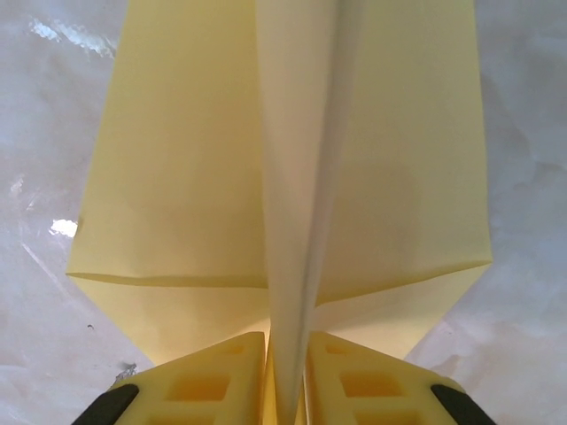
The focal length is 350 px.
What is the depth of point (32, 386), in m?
0.118
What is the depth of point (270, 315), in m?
0.104
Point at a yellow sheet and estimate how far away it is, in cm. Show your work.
Pixel: (183, 190)
Edge pixels: (81, 211), (485, 211)
Span in the image = 485 - 81 = 404 px
Actual span ≈ 11.0 cm
Depth = focal length * actual span / span in the image = 350 * 11.0 / 404 = 9.5 cm
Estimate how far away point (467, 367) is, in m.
0.116
